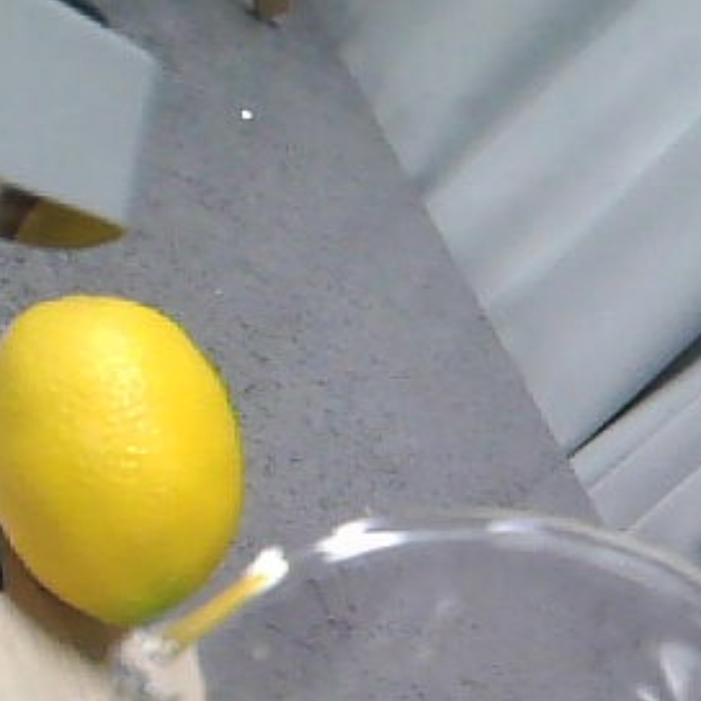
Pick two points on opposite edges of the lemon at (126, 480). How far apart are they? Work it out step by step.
Actual size: about 8.1 cm
Edge pixels: (39, 306), (184, 596)
Apparent size = sqrt((184 - 39)^2 + (596 - 306)^2) = 324 px
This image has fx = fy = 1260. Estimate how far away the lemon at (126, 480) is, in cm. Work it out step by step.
Depth = focal length * actual size / apparent size = 1260 * 8.1 / 324 = 31.5 cm
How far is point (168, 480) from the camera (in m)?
0.303
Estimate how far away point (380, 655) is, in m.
0.119
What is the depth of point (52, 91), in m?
0.136
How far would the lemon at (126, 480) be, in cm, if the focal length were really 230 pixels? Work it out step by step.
Depth = focal length * actual size / apparent size = 230 * 8.1 / 324 = 5.8 cm
